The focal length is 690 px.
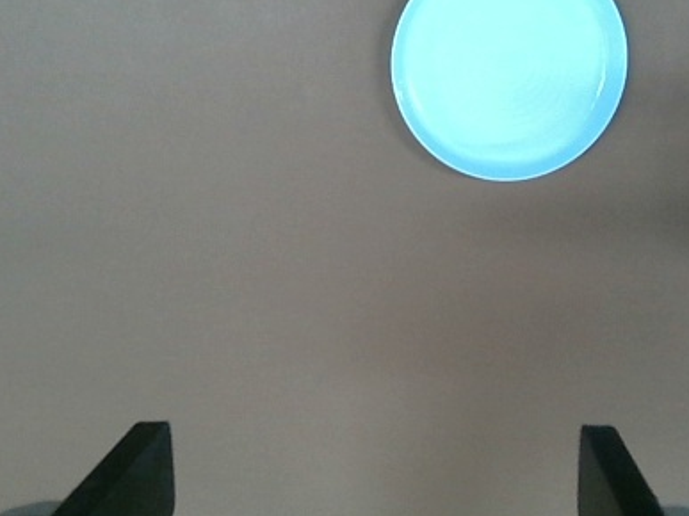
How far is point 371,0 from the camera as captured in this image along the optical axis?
0.538m

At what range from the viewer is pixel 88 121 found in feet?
1.954

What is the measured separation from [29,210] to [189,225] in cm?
14.0

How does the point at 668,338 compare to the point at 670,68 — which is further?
the point at 668,338

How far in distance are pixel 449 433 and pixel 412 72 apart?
13.18 inches

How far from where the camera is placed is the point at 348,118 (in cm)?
57.0

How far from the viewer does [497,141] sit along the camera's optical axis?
1.830ft

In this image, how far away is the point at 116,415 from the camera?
2.243 ft

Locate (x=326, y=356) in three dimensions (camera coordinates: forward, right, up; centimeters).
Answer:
(64.1, -1.4, -8.9)

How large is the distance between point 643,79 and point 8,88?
0.526m

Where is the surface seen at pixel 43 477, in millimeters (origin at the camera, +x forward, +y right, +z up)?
(714, -287, -210)

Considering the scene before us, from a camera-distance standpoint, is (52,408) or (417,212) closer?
(417,212)

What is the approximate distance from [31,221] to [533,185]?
436 millimetres

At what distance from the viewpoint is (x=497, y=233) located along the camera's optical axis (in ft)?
1.926

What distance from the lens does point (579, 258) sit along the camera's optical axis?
0.586 meters

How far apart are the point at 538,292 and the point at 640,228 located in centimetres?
10.4

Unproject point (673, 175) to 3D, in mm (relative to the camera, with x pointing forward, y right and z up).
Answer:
(554, 279, 69)

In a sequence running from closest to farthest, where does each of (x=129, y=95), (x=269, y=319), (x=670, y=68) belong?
(x=670, y=68), (x=129, y=95), (x=269, y=319)

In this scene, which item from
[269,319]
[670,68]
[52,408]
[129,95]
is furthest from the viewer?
[52,408]

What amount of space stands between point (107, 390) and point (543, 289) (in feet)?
1.351

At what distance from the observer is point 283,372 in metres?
0.651

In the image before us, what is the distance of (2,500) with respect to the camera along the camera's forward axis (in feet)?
2.387

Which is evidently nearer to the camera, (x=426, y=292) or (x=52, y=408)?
(x=426, y=292)
